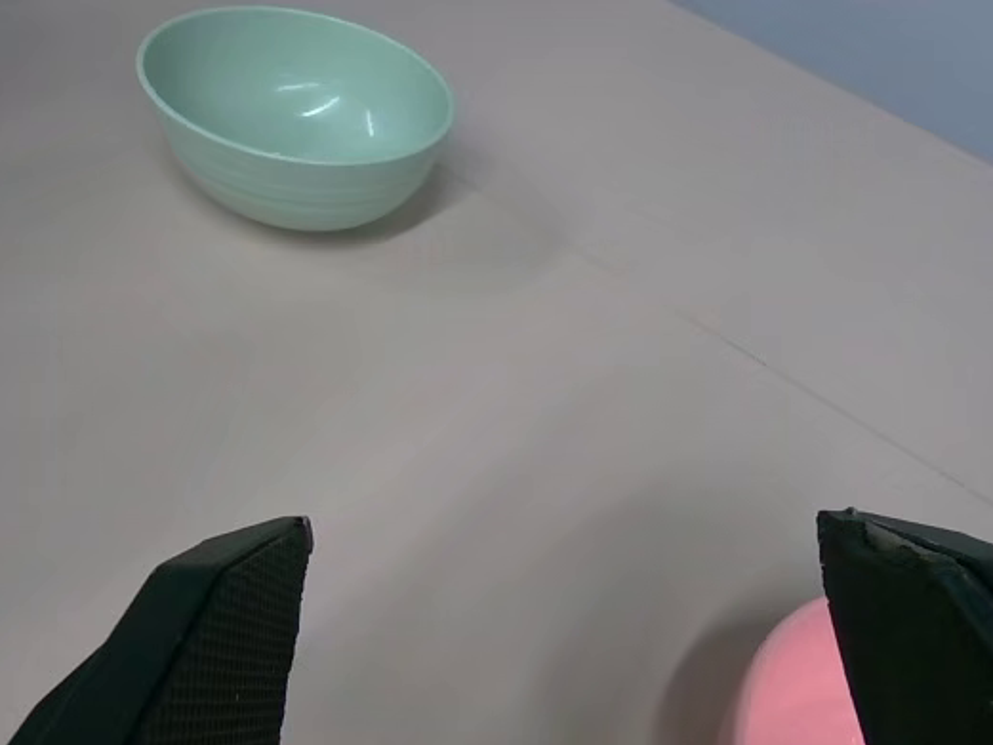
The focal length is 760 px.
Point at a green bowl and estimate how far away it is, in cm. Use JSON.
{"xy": [309, 122], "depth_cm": 37.1}
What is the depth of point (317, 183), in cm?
29.7
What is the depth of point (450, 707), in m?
0.221
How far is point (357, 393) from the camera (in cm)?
28.8
